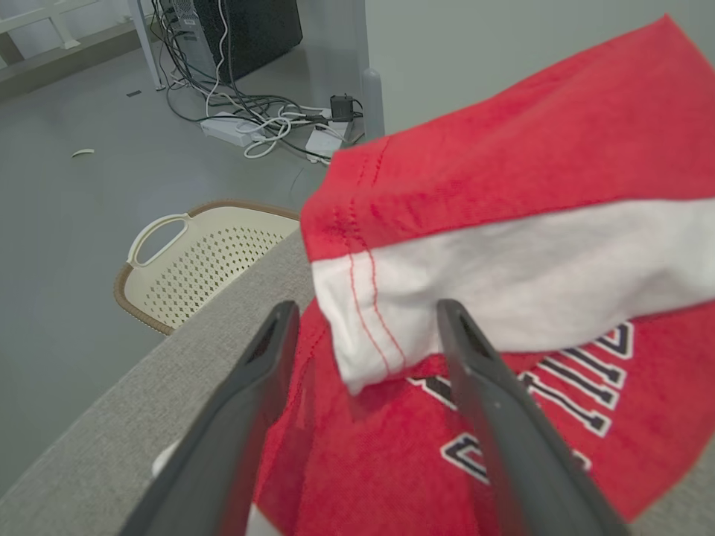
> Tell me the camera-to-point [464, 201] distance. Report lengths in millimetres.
86
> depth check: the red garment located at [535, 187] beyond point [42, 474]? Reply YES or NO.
NO
